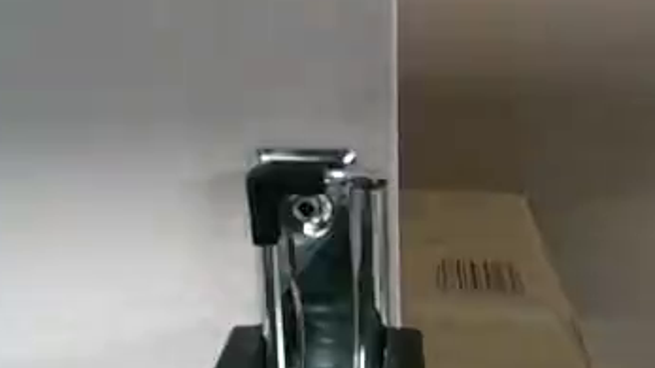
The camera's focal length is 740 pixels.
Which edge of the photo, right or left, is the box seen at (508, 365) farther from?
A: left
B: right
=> A
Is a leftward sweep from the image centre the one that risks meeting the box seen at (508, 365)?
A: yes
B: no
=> B
